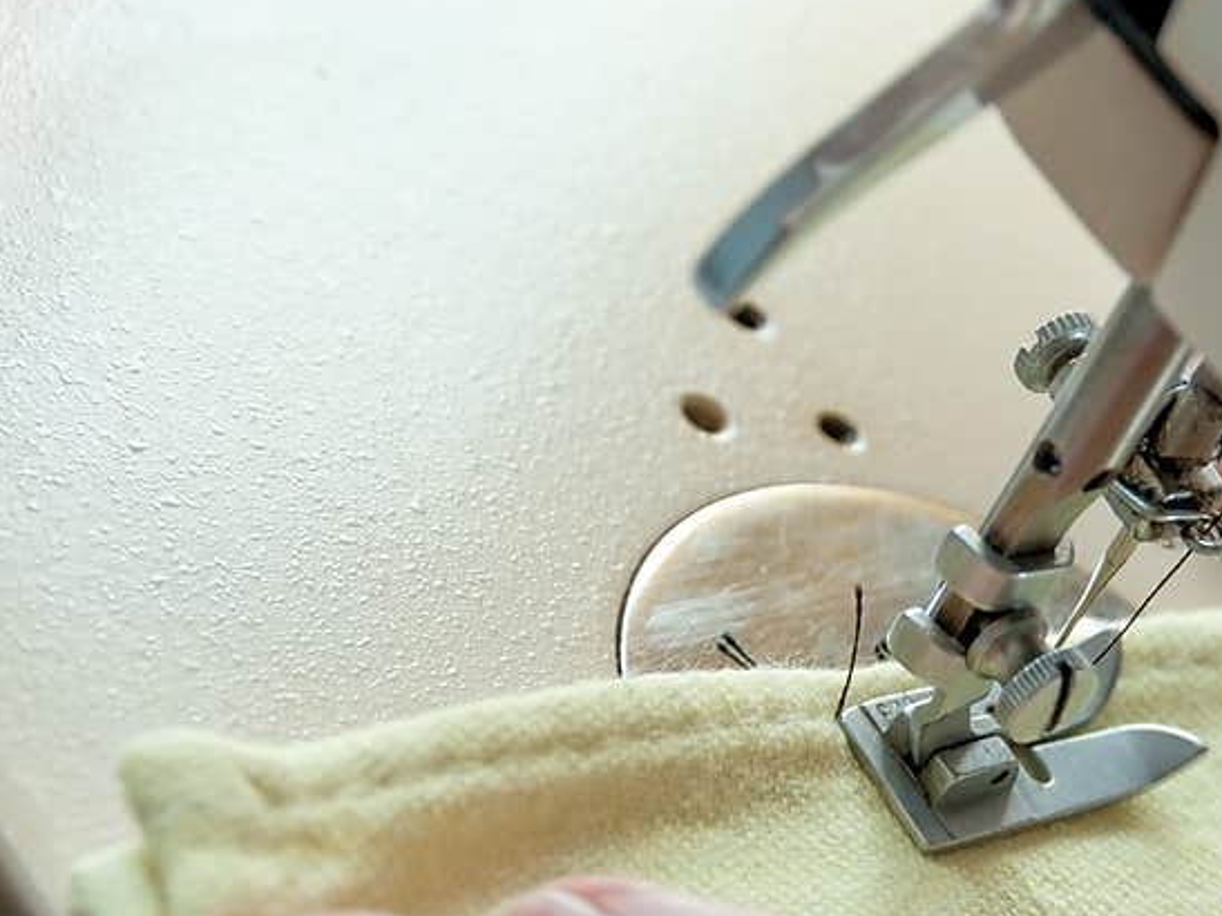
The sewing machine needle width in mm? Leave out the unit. 2
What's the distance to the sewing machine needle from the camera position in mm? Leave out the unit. 270
